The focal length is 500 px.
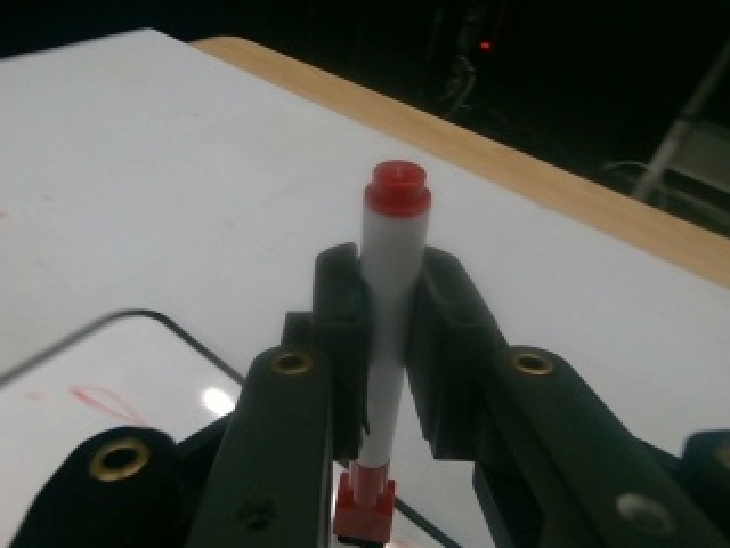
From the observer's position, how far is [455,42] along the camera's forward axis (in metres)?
1.622

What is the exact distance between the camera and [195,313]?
0.209 m

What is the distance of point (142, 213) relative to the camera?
25.4cm

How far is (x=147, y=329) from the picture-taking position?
19.6cm

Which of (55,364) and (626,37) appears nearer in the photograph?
(55,364)

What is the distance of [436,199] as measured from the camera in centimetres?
30.2

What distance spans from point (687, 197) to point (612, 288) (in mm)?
1313

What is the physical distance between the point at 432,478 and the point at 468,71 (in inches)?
66.03

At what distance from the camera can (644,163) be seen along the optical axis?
1.420 meters

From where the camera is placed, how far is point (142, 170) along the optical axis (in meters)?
0.283

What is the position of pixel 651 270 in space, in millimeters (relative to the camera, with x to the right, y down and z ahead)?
(157, -2, 279)

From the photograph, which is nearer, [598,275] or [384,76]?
[598,275]

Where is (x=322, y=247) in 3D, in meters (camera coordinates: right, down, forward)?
(-0.022, -0.013, 0.254)

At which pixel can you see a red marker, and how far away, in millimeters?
[388, 297], 90 millimeters

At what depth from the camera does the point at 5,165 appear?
0.881 feet

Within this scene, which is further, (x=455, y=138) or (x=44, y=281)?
(x=455, y=138)

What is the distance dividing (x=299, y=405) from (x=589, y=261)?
0.828 ft

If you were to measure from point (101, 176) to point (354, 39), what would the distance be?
114.0 centimetres
